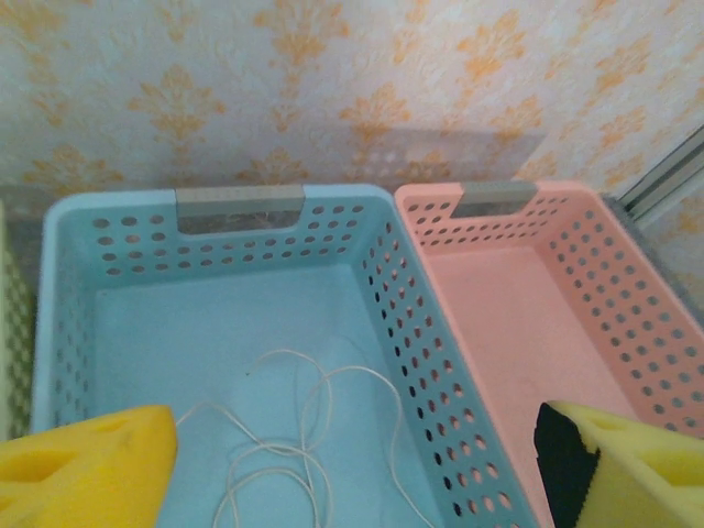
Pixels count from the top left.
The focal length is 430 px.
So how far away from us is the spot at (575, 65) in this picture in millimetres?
351
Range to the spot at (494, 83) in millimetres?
342
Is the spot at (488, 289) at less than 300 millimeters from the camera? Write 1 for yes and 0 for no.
0
